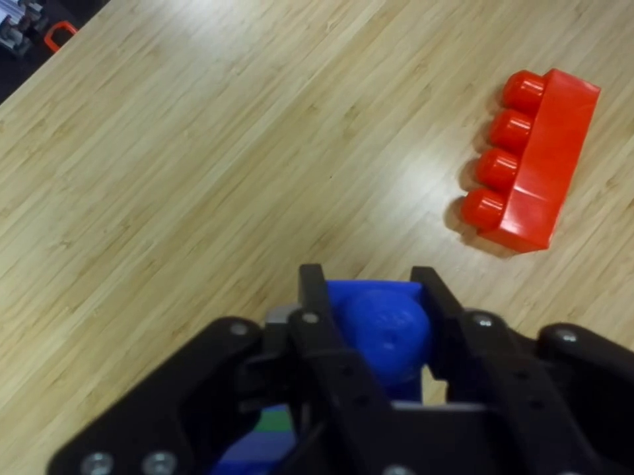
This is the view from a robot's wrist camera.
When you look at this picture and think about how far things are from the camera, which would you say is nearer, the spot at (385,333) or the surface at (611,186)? Looking at the spot at (385,333) and the surface at (611,186), the camera sits closer to the spot at (385,333).
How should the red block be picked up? Open the gripper, line its fingers up with the block's long sides, and squeeze gently around the middle.
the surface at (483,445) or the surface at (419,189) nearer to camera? In the comparison between the surface at (483,445) and the surface at (419,189), the closer to the camera is the surface at (483,445).
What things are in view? A black gripper, a blue block between its fingers, a red block with studs, a wooden surface, and some partly visible items in the top left corner.
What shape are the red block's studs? Short cylinders with rounded ends
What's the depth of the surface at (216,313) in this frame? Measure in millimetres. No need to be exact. The surface at (216,313) appears at a camera distance of 335 millimeters.
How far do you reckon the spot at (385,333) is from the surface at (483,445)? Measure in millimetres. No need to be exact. The spot at (385,333) and the surface at (483,445) are 52 millimeters apart.
